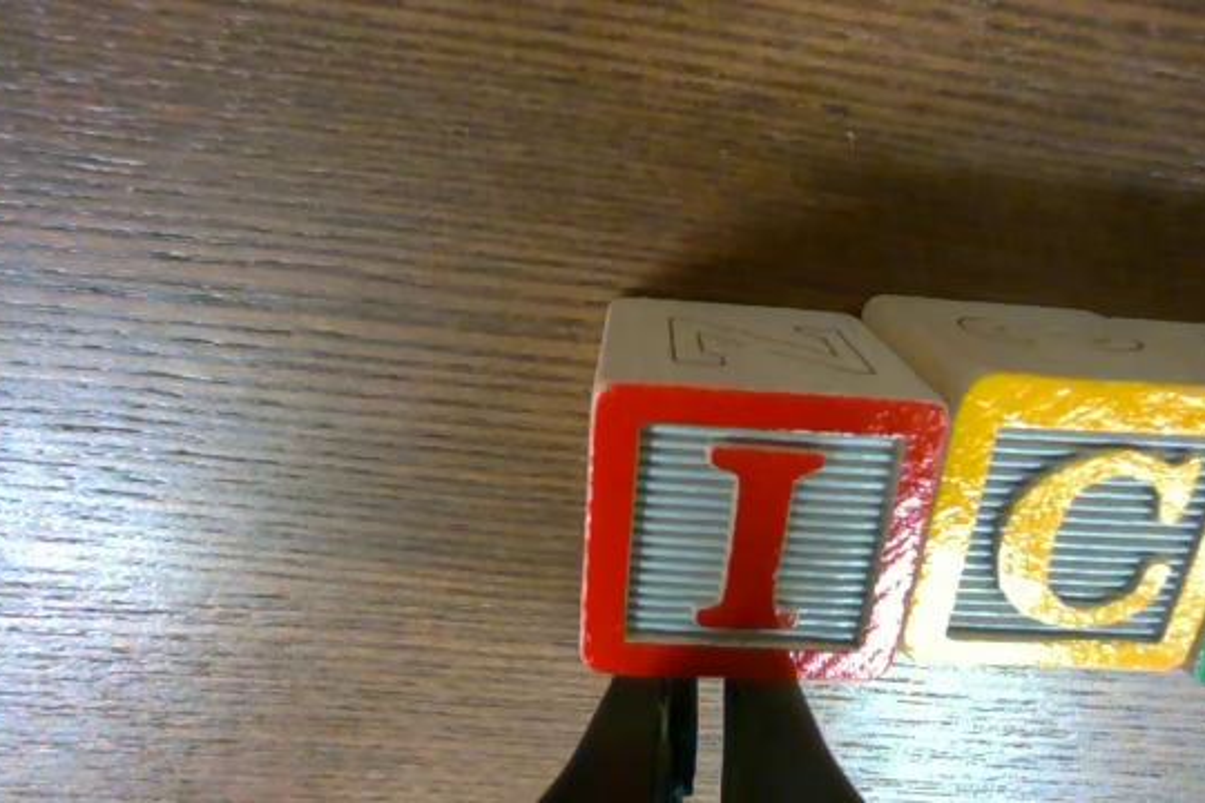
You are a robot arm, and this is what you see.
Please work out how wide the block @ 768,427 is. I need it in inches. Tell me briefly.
Somewhere near 1.2 in.
